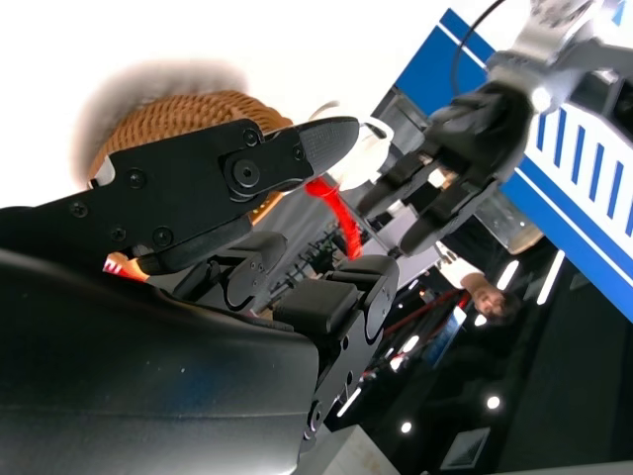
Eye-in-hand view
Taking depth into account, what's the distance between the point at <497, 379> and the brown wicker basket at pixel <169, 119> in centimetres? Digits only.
324
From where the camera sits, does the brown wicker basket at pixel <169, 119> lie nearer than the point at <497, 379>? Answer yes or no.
yes
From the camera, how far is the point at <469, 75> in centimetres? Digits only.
110
